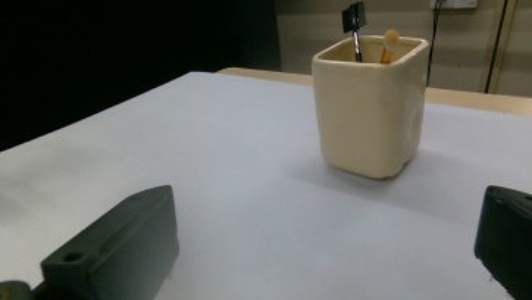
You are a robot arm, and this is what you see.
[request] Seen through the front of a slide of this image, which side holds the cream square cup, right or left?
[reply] right
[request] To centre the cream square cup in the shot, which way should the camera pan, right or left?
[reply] right
